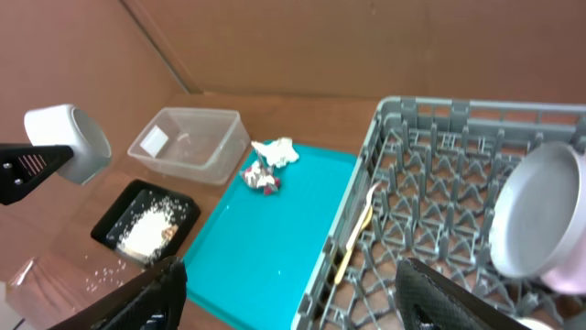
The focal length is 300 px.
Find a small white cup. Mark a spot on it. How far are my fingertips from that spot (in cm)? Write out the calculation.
Where the fingertips would meet: at (289, 273), depth ≈ 9.5 cm
Small white cup: at (59, 125), depth ≈ 39.3 cm
Forward = object depth − fingertip depth = 39.3 − 9.5 = 29.8 cm
Right of the fingertips ≈ -30.7 cm
Down from the fingertips ≈ -8.6 cm
Distance = √(forward² + right² + down²) = √(29.8² + (-30.7)² + (-8.6)²) = 43.6 cm
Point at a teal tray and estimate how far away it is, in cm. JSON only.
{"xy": [251, 256], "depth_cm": 61.5}
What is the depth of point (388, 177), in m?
0.59
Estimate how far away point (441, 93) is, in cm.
68.5
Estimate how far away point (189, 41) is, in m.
0.92
